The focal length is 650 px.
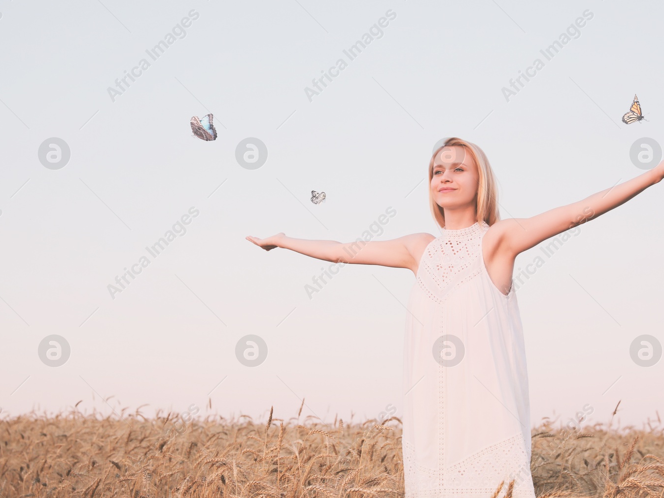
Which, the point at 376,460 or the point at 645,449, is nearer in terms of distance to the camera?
the point at 376,460

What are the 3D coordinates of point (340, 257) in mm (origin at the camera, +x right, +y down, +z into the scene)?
(68, 62, 4859)

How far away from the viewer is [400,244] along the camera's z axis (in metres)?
4.60

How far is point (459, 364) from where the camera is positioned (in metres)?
3.91

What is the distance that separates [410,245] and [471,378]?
3.57 ft

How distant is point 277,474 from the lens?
4261mm

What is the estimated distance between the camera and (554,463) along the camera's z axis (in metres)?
5.14

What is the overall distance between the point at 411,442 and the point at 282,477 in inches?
35.2

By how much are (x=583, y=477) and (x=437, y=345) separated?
1.94 meters

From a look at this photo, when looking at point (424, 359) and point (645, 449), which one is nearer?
point (424, 359)

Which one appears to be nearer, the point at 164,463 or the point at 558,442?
the point at 164,463

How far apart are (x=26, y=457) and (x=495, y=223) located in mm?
5005

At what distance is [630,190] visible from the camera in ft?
11.4

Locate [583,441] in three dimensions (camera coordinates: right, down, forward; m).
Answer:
(2.78, 2.13, 7.04)

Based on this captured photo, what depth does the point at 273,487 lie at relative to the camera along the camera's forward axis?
4.03 metres

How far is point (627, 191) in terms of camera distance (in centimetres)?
350

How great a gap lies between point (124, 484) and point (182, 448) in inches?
65.2

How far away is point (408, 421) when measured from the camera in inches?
165

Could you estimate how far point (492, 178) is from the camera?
4333mm

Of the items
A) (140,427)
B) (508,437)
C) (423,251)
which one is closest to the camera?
(508,437)

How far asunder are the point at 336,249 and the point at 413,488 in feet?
5.85

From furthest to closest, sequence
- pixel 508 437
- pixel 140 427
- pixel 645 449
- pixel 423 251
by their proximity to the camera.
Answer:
1. pixel 140 427
2. pixel 645 449
3. pixel 423 251
4. pixel 508 437

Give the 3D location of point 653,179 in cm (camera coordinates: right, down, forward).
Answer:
(171, -37, 339)
